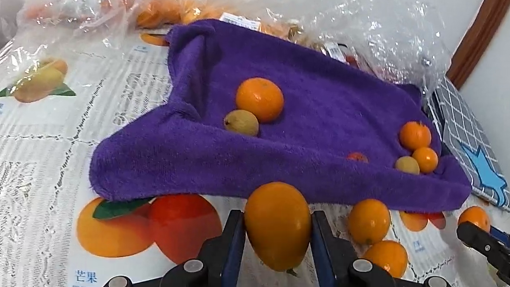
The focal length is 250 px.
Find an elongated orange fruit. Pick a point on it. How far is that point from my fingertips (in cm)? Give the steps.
Where the fingertips would meet: at (276, 219), depth ≈ 13.1 cm
Elongated orange fruit: at (278, 225), depth ≈ 10.5 cm
Ahead = object depth − fingertip depth = 10.5 − 13.1 = -2.6 cm
Right of the fingertips ≈ 0.1 cm
Down from the fingertips ≈ -0.4 cm
Straight-line distance = √(ahead² + right² + down²) = √((-2.6)² + 0.1² + (-0.4)²) = 2.6 cm
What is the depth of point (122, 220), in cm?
11.4
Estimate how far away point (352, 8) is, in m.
0.380
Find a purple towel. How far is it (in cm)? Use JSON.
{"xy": [322, 114], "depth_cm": 27.1}
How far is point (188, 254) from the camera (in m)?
0.120
